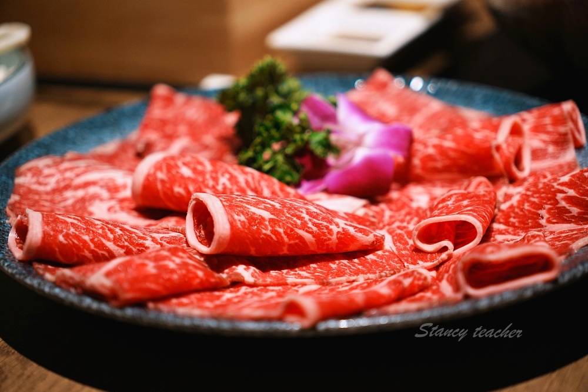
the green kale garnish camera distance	14.5 inches
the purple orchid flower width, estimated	2.2 inches
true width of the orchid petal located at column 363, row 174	0.8 inches
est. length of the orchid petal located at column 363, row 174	1.2 inches
